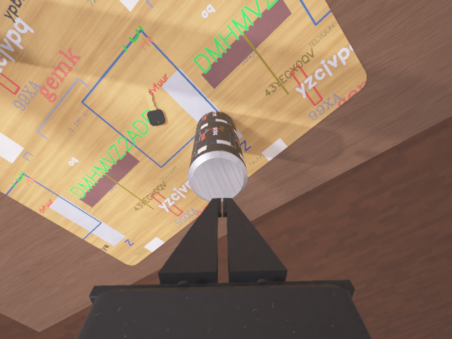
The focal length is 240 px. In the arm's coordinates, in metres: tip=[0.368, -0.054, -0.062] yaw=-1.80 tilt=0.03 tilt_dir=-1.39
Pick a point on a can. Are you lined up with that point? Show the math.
Can: pixel (217, 159)
Spot straight below the gripper: (220, 176)
Offset right in the image ~ -0.002 m
Offset up in the image ~ 0.018 m
Image right, in the arm's axes = (cos(yaw), sin(yaw)) = (cos(-1.80), sin(-1.80)) = (-0.227, -0.974)
Image up, in the arm's axes = (-sin(yaw), cos(yaw)) = (0.974, -0.227)
Move = offset right * image right + offset up * image up = -0.002 * (-0.227, -0.974) + 0.018 * (0.974, -0.227) = (0.018, -0.002) m
New position = tip + move = (0.368, -0.054) + (0.018, -0.002) = (0.386, -0.056) m
Distance to move = sqrt(0.018**2 + (-0.002)**2) = 0.018 m
Lined up (within 0.02 m)? 0.018 < 0.02, so yes
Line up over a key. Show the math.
Key: pixel (154, 112)
Spot straight below the gripper: (220, 176)
Offset right in the image ~ -0.081 m
Offset up in the image ~ 0.022 m
Image right, in the arm's axes = (cos(yaw), sin(yaw)) = (cos(-1.80), sin(-1.80)) = (-0.227, -0.974)
Image up, in the arm's axes = (-sin(yaw), cos(yaw)) = (0.974, -0.227)
Move = offset right * image right + offset up * image up = -0.081 * (-0.227, -0.974) + 0.022 * (0.974, -0.227) = (0.040, 0.074) m
New position = tip + move = (0.368, -0.054) + (0.040, 0.074) = (0.408, 0.020) m
Distance to move = sqrt(0.040**2 + 0.074**2) = 0.084 m
Lined up before moving (within 0.02 m)? 0.084 >= 0.02, so no
